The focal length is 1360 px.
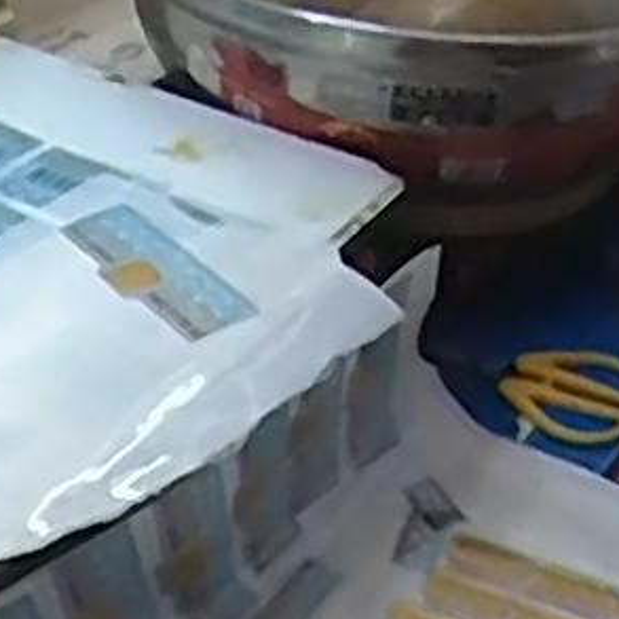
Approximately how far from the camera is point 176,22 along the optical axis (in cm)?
65.7

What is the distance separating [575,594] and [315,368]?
17.0 cm

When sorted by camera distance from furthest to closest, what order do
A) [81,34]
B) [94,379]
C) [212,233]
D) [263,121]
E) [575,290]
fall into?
[81,34]
[575,290]
[263,121]
[212,233]
[94,379]

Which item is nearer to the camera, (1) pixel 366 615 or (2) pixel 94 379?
(2) pixel 94 379

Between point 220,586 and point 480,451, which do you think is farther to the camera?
point 480,451

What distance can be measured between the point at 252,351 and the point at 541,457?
0.195 meters

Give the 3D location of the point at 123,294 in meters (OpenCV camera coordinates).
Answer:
(-0.071, -0.006, 0.521)

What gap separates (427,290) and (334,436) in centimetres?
7.6

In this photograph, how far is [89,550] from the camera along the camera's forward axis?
0.504 meters

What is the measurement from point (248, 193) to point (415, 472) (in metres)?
0.155

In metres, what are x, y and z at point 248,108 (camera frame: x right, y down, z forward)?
(-0.028, -0.092, 0.622)

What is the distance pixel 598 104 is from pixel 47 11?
1.494 ft

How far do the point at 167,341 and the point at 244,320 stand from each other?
0.098 feet

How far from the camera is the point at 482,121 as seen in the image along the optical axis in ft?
1.938

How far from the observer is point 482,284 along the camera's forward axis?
759mm

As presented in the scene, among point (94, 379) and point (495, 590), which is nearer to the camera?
point (94, 379)

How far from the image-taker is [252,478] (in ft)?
1.821

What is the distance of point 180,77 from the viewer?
0.659 m

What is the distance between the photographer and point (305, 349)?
0.507 m

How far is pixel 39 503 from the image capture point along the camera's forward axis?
43.7cm

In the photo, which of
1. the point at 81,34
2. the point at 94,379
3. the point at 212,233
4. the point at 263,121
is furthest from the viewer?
the point at 81,34

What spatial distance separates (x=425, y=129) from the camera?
0.594m

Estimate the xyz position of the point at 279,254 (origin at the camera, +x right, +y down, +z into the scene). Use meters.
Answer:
(-0.012, -0.022, 0.545)
